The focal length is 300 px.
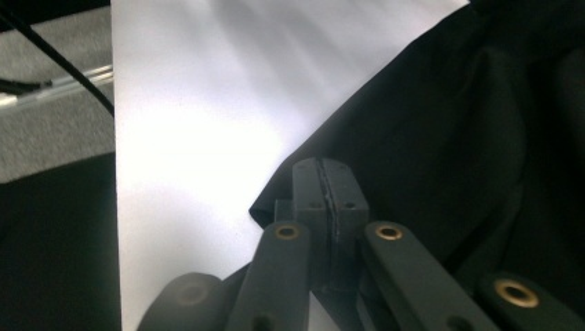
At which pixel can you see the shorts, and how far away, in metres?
[447, 159], 0.107 metres

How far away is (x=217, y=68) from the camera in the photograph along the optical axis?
161 millimetres

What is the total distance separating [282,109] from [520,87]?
0.109 meters

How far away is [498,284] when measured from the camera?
5.4 centimetres

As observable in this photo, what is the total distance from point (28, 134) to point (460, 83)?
128.1cm

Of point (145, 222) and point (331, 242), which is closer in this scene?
point (331, 242)

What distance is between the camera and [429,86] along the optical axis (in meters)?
0.136

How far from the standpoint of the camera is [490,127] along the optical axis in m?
0.113

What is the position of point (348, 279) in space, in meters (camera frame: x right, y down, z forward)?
(0.015, 0.030, 0.078)

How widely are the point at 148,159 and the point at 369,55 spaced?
0.403 ft

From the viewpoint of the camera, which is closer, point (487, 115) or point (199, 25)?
point (487, 115)

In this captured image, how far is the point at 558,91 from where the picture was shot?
127mm

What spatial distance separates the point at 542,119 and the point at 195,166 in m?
0.147

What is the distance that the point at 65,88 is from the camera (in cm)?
108.3

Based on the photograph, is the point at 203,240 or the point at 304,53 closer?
the point at 203,240

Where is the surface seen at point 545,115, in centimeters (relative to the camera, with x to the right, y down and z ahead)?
(10.5, -2.1, 12.3)

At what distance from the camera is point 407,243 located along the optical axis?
6.4 cm

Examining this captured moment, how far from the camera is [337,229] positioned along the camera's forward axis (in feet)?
0.245
